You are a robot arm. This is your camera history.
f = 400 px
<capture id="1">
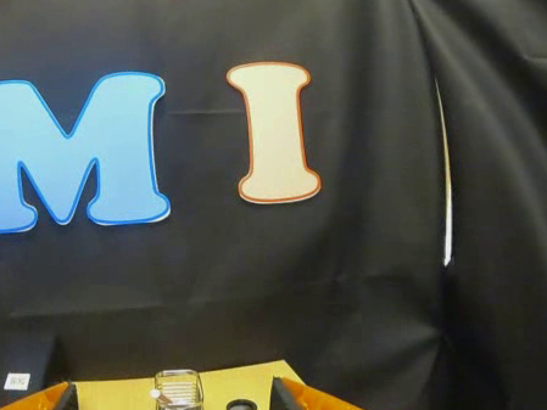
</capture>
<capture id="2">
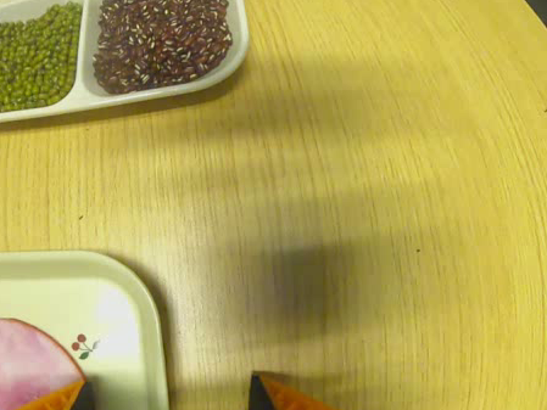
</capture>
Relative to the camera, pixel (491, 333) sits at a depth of sixteen centimetres.
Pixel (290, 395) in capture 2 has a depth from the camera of twelve centimetres.
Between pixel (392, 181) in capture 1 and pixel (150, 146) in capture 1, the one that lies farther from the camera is pixel (392, 181) in capture 1.
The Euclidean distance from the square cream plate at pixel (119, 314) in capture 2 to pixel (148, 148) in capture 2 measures eight centimetres.
